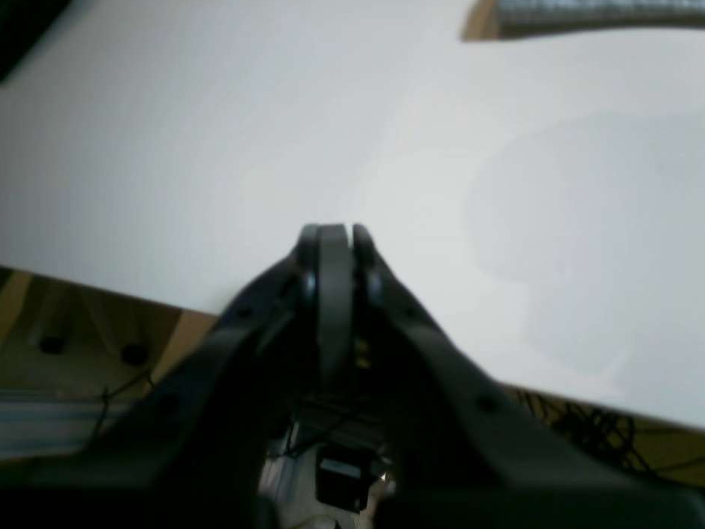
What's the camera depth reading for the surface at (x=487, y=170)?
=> From the look of it, the surface at (x=487, y=170) is 16.0 cm from the camera.
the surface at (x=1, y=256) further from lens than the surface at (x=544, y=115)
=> Yes
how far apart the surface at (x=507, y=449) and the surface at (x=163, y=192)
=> The surface at (x=507, y=449) and the surface at (x=163, y=192) are 24.3 cm apart.
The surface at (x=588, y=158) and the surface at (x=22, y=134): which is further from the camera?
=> Of the surface at (x=588, y=158) and the surface at (x=22, y=134), the one with the larger depth is the surface at (x=22, y=134).
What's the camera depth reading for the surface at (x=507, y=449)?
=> From the lens, the surface at (x=507, y=449) is about 5.8 cm away.
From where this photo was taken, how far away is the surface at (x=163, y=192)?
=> Looking through the camera, the surface at (x=163, y=192) is about 24.6 cm away.
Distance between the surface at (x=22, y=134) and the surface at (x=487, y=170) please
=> Straight-line distance, the surface at (x=22, y=134) to the surface at (x=487, y=170): 39.1 cm.
